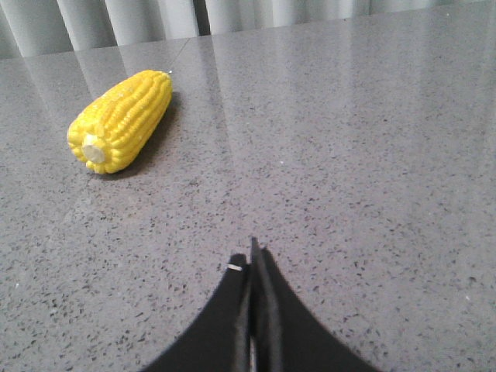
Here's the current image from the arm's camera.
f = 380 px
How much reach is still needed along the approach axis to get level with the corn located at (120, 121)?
That'd be 18.4 centimetres.
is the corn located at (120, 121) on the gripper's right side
no
